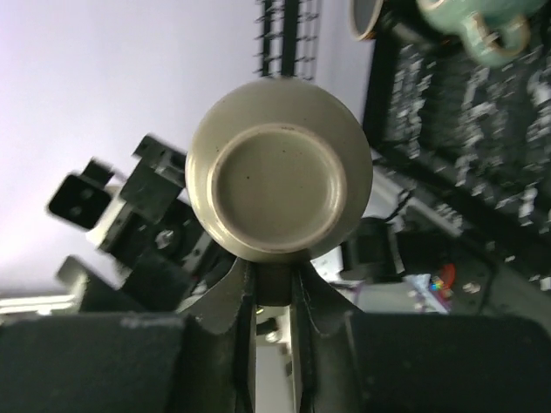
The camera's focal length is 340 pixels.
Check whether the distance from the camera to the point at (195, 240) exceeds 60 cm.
no
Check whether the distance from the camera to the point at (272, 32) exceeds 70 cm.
no
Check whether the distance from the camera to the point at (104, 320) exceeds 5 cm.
no
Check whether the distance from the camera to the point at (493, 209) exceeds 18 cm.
yes
